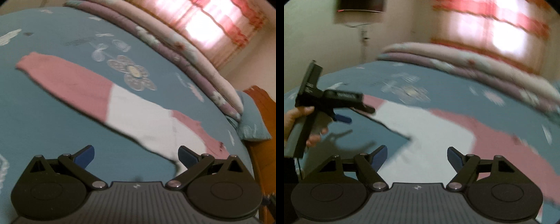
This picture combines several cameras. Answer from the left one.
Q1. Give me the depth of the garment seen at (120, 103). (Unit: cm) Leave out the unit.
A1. 27.2

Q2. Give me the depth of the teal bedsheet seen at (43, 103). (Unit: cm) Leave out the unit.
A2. 17.4

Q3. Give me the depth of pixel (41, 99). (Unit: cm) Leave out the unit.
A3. 17.5

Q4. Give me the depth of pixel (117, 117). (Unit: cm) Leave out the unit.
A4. 24.2

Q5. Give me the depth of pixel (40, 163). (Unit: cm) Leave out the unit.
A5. 7.3

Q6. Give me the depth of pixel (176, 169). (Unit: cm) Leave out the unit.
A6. 25.4

